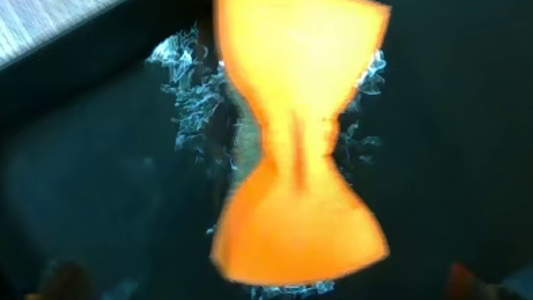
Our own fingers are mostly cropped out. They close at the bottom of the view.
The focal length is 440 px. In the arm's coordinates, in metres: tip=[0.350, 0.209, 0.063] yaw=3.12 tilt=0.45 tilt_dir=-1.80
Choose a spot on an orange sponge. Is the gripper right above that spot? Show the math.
Orange sponge: at (299, 237)
Spot straight below the gripper: (253, 243)
Error right in the picture ≈ 0.014 m
Error up in the picture ≈ 0.001 m
Picture right, in the arm's axes = (cos(yaw), sin(yaw)) = (cos(3.12), sin(3.12)) = (-1.000, 0.022)
Picture up, in the arm's axes = (-sin(yaw), cos(yaw)) = (-0.022, -1.000)
Move = error right × picture right + error up × picture up = 0.014 × (-1.000, 0.022) + 0.001 × (-0.022, -1.000) = (-0.014, -0.001) m
Target = tip + move = (0.350, 0.209) + (-0.014, -0.001) = (0.336, 0.208) m
Distance to move = √((-0.014)² + (-0.001)²) = 0.014 m
Lined up (within 0.02 m)? 0.014 < 0.02, so yes
